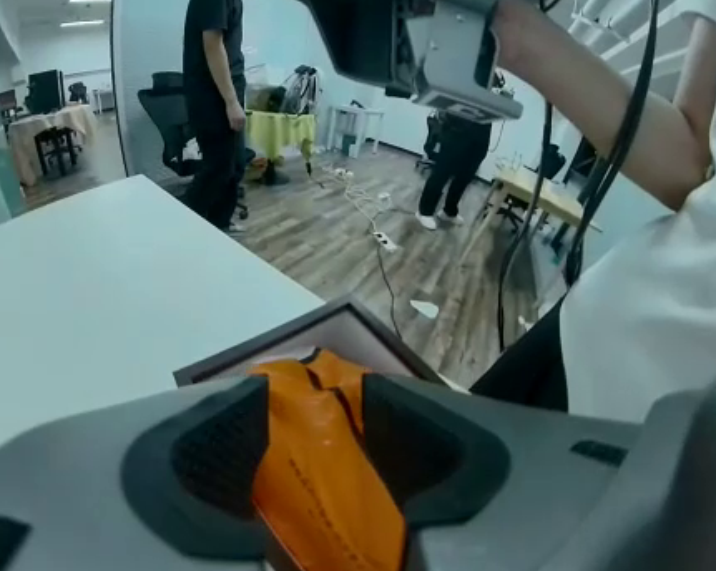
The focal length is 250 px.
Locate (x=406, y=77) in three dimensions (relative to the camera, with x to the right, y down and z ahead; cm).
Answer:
(3.9, -14.0, 13.8)

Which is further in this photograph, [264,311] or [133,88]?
[133,88]

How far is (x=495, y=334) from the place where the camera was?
4.815 feet

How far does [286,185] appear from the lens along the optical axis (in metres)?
2.209

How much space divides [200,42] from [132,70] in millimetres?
1089

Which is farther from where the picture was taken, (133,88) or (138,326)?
(133,88)

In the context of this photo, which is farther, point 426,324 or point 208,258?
point 426,324

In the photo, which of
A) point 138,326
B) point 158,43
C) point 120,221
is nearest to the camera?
point 138,326

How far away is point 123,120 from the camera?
1.076 meters

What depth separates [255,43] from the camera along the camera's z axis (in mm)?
1560

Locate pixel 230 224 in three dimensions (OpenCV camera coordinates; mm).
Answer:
(-854, -402, 1493)

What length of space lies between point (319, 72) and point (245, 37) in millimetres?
859

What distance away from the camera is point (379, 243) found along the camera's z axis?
186.0 cm

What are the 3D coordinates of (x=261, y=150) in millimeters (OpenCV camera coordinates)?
(-747, -1087, 1710)

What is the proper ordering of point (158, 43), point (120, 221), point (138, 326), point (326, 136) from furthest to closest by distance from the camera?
point (326, 136), point (158, 43), point (120, 221), point (138, 326)

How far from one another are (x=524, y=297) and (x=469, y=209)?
4.704 feet

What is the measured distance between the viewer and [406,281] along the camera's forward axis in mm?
1622

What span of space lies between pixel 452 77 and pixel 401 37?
49mm

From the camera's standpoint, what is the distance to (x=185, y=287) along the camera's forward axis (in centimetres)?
25.5

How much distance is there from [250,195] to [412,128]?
3.430 meters

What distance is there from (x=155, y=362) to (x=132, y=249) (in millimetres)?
196

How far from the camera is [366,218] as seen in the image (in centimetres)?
209.6

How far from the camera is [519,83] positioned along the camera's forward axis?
2597mm
